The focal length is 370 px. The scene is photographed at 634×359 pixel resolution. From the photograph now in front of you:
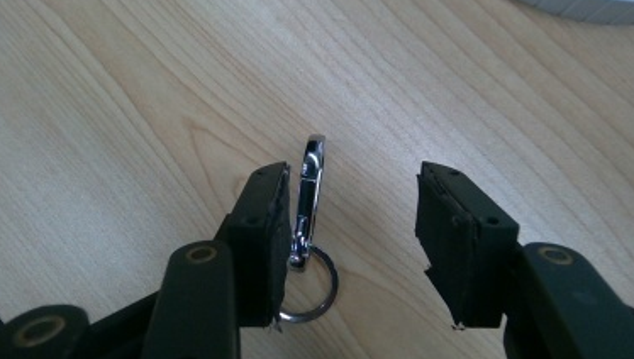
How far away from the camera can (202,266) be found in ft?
0.218

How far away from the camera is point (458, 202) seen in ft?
0.264

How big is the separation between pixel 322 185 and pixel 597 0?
127 millimetres

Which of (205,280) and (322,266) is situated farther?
(322,266)

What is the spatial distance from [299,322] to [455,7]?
0.462ft

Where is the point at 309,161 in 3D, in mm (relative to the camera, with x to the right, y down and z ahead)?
(-2, -6, 121)

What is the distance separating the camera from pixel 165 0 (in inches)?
5.99

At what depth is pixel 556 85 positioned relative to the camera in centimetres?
14.6

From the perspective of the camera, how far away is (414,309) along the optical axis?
0.453 ft

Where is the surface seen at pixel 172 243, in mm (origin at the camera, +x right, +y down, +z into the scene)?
(-55, 24, 142)

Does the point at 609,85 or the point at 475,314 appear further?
the point at 609,85

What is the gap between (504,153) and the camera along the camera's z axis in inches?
5.65

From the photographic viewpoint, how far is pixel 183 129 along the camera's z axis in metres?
0.146

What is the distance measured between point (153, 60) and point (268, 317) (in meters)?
0.120

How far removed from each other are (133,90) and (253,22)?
5.6 cm

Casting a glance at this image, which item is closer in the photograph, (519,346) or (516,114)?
(519,346)

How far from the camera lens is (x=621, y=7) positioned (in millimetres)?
138

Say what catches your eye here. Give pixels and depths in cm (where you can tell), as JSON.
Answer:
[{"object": "key ring", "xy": [314, 293]}, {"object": "chrome carabiner clip", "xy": [307, 200], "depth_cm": 12.1}]
